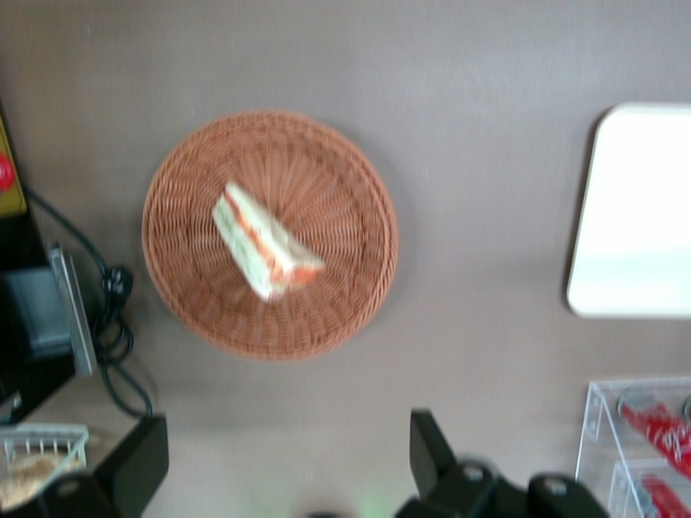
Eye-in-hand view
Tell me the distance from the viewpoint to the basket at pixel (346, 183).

50.6 centimetres

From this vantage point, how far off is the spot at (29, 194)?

51.3 centimetres

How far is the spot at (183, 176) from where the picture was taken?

47.9 centimetres

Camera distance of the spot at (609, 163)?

51.0 centimetres

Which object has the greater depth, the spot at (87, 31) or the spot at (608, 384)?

the spot at (608, 384)

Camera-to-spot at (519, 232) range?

53.7 centimetres

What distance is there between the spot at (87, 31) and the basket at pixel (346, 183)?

33.7 centimetres

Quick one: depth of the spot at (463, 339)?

57.8 centimetres

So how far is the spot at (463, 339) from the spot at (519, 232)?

16.2 centimetres

